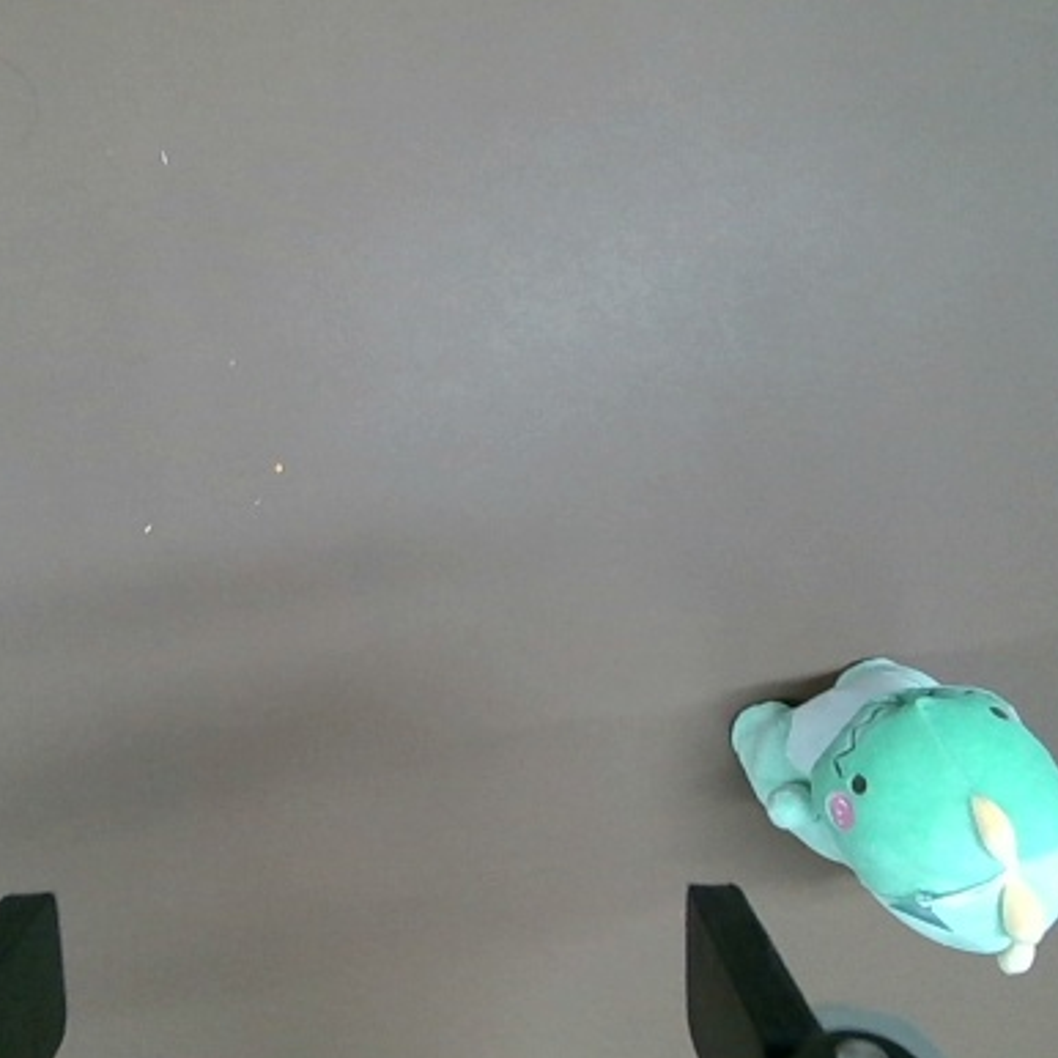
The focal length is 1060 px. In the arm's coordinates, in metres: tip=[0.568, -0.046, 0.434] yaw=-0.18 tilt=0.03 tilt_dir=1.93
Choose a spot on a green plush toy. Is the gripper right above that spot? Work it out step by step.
Green plush toy: at (916, 779)
Going straight down, the gripper lands at: (431, 560)
Error right in the picture ≈ 0.202 m
Error up in the picture ≈ -0.073 m
Picture right, in the arm's axes = (cos(yaw), sin(yaw)) = (cos(-0.18), sin(-0.18)) = (0.984, -0.179)
Picture up, in the arm's axes = (-sin(yaw), cos(yaw)) = (0.179, 0.984)
Move = error right × picture right + error up × picture up = 0.202 × (0.984, -0.179) + (-0.073) × (0.179, 0.984) = (0.186, -0.108) m
Goal = tip + move = (0.568, -0.046) + (0.186, -0.108) = (0.754, -0.154) m
Distance to move = √(0.186² + (-0.108)²) = 0.215 m
Lined up (within 0.02 m)? 0.215 ≥ 0.02, so no
